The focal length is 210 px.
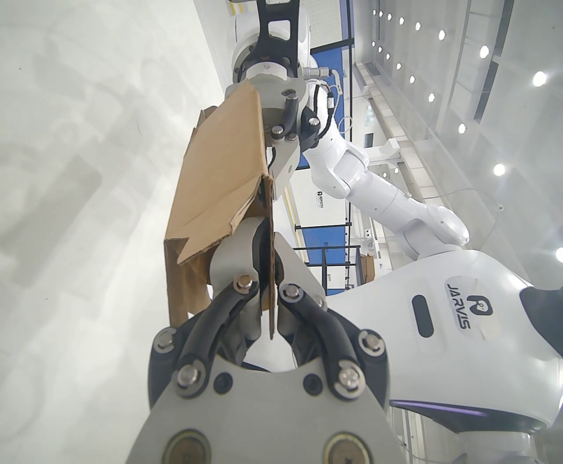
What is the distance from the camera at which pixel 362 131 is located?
5784 mm

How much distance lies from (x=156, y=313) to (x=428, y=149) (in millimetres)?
6330

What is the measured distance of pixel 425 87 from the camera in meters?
4.527

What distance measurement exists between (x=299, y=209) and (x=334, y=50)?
7.609 ft

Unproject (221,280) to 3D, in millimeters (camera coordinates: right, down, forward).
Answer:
(-21, 20, 94)

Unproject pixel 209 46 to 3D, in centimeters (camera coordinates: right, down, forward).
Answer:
(-47.9, -151.8, 161.3)

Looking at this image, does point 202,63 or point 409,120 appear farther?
point 409,120

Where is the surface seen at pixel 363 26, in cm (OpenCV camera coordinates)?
(250.7, -551.4, 513.5)

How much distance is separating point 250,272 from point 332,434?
60mm

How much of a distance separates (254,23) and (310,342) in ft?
0.992

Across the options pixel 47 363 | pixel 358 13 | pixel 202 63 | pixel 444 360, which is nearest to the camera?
pixel 47 363

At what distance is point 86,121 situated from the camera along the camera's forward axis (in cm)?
22.2

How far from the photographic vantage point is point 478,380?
0.833ft

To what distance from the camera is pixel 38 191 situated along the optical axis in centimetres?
17.9

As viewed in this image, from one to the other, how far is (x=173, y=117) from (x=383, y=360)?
435 mm

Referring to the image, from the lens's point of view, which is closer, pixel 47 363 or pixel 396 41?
pixel 47 363

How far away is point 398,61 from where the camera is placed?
17.046ft

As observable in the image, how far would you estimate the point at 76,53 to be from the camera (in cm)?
20.4

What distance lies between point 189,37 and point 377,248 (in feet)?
16.953

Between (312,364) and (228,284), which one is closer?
(312,364)

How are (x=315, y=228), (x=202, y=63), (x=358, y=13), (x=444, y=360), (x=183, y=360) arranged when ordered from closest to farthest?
(x=183, y=360)
(x=444, y=360)
(x=202, y=63)
(x=315, y=228)
(x=358, y=13)

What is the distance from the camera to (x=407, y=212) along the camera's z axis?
0.506 m

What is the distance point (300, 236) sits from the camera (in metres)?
4.083
